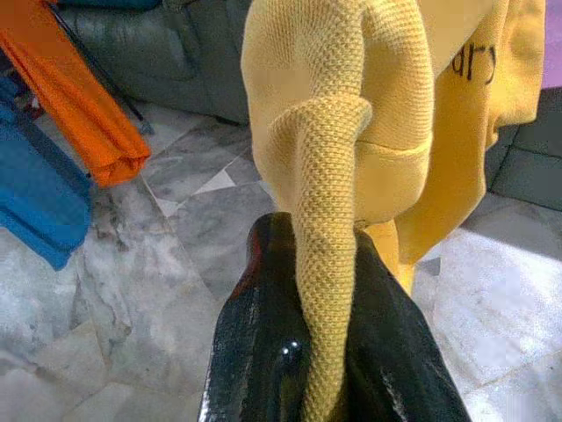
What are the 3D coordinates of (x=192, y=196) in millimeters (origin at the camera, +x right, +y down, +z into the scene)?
(-277, -40, 1093)

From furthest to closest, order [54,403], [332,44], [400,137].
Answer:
[54,403] → [400,137] → [332,44]

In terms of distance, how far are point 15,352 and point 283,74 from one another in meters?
1.094

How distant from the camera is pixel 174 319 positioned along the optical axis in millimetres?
854

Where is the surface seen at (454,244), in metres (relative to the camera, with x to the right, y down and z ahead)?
(0.417, 0.086, 0.856)

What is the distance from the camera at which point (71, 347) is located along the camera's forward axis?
853 mm

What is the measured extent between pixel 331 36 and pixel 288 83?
0.016 meters

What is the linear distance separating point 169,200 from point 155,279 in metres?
0.272

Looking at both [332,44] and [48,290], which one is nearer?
[332,44]

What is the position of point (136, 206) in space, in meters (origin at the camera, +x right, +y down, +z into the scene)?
(-0.459, -0.011, 1.113)

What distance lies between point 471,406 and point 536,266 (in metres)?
0.349

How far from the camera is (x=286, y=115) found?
0.213ft

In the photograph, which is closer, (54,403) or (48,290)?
(54,403)

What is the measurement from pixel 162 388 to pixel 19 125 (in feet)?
2.248

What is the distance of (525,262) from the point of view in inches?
31.69

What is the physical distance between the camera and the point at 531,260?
804mm

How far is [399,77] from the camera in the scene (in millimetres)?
69

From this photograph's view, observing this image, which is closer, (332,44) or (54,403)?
(332,44)

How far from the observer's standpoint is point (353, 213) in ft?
0.198

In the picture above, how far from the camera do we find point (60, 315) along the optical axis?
35.87 inches

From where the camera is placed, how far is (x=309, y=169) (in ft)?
0.194

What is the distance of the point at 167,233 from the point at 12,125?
442mm

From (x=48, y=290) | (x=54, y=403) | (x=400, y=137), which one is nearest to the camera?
(x=400, y=137)
